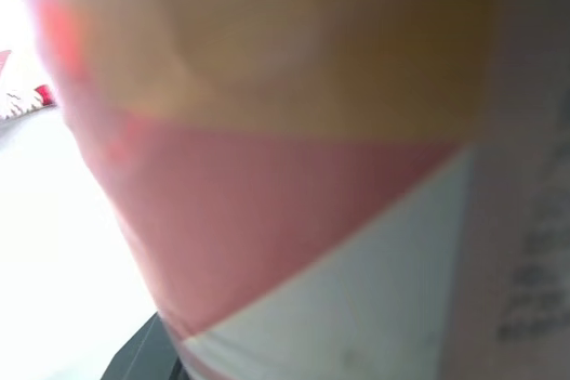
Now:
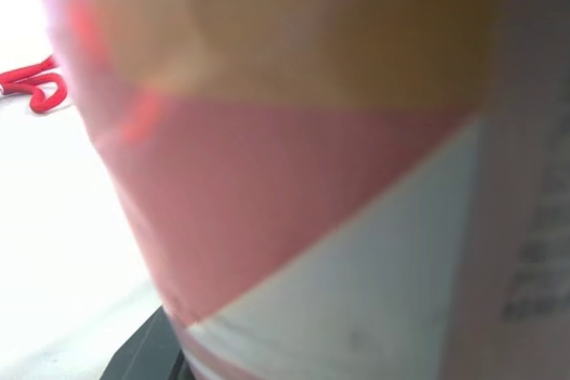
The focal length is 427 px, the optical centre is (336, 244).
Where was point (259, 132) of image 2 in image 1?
[253, 153]
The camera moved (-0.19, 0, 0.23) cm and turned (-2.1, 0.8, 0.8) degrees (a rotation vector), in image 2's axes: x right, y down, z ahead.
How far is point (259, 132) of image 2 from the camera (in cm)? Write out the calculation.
Same point in image 1: (253, 153)
Lens distortion: small
Corrected for the turn = (253, 153) rotated by (2.1, -0.8, -0.8) degrees = (245, 137)
Disparity in x = 245 − 259 = -14 px
Pixels from centre = 245 − 336 = -91 px
Depth = (focal length × move right − pixels from centre × move ahead) / disparity = (427 × (-0.19) − (-91) × 0.23) / (-14) = (-81.13 − (-20.93)) / (-14) = -60.2 / (-14) = 4.3 cm
